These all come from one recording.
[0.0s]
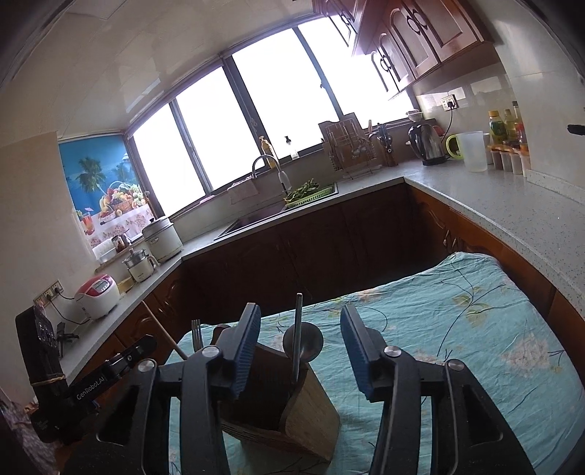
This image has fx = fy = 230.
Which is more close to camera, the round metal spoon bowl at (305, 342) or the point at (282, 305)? That's the round metal spoon bowl at (305, 342).
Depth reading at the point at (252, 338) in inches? Close to 3.8 inches.
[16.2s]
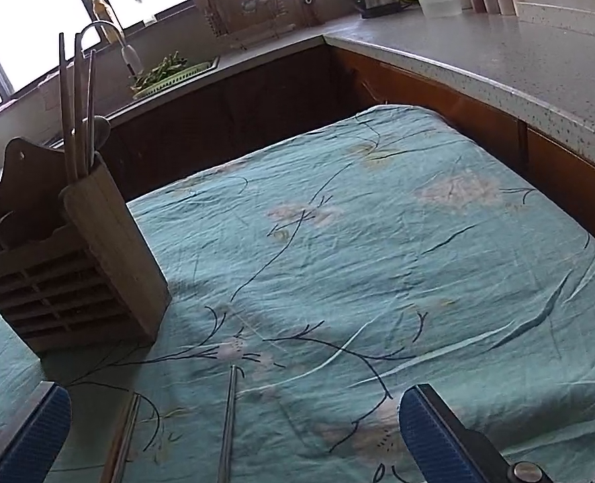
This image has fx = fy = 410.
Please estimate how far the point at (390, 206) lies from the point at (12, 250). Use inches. 11.5 inches or so.
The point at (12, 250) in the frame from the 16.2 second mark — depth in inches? Roughly 9.4 inches.
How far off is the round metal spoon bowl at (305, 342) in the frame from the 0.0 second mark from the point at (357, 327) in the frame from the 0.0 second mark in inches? They're about 3.3 inches apart.
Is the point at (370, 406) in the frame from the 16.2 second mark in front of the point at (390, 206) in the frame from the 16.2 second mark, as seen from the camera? yes
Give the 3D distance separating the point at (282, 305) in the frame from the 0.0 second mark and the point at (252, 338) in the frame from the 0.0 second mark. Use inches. I get 48.7 inches.
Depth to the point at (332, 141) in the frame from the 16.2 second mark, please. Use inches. 19.2 inches, roughly.
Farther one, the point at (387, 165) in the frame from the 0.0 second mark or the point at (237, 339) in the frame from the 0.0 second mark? The point at (387, 165) in the frame from the 0.0 second mark lies farther out.
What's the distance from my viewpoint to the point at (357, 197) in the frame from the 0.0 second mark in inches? 38.6 inches.
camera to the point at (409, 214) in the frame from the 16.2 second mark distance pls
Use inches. Close to 12.4 inches.
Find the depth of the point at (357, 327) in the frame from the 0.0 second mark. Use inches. 3.6 inches, roughly.
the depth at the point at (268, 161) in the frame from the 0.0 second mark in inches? Roughly 56.2 inches.
